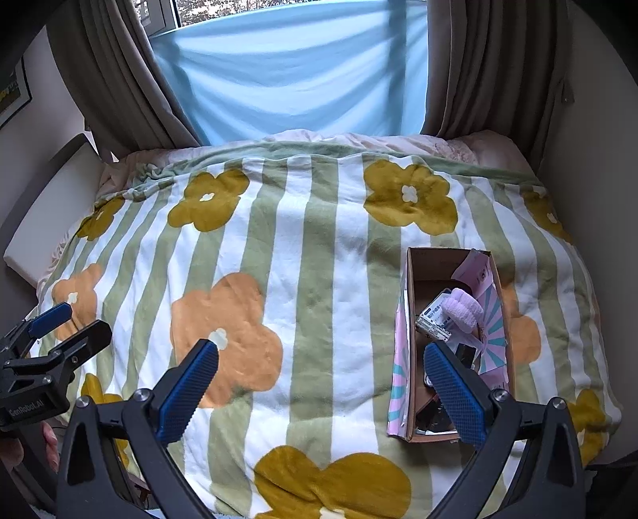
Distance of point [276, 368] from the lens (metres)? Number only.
0.406
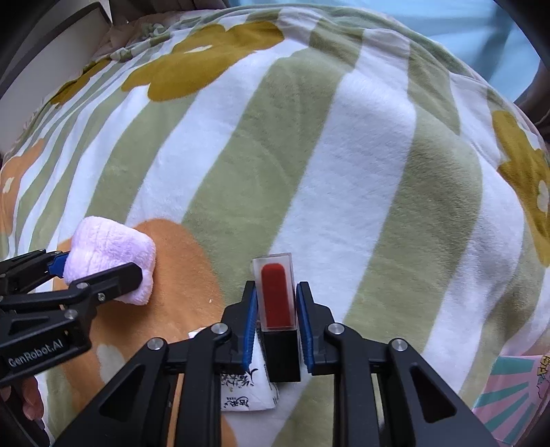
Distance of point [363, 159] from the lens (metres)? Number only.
0.133
